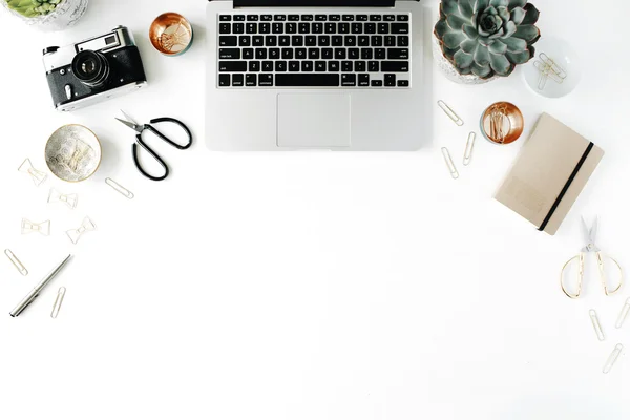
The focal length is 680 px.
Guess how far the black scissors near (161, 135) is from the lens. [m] 0.964
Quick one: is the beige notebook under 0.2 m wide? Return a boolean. true
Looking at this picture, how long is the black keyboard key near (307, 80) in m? 0.087
